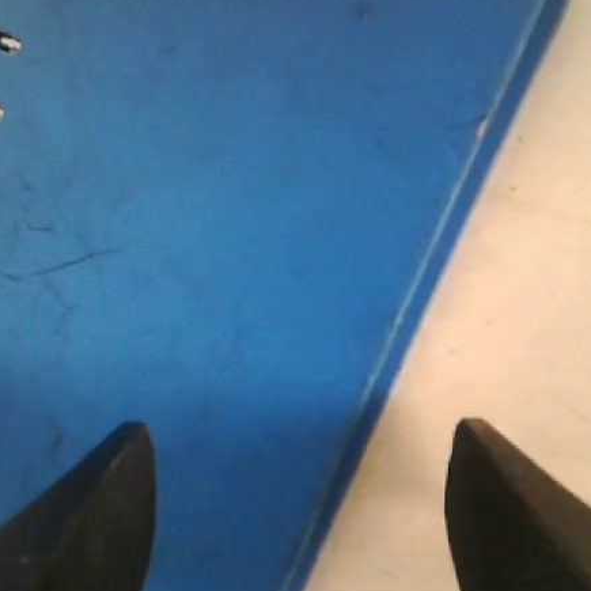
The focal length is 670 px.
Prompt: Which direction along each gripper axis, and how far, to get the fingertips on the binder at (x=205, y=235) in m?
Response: Left 0.021 m / up 0.030 m / forward 0.048 m.

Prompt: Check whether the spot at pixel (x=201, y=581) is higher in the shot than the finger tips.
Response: No.

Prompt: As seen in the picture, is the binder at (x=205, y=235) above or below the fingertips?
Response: Above.

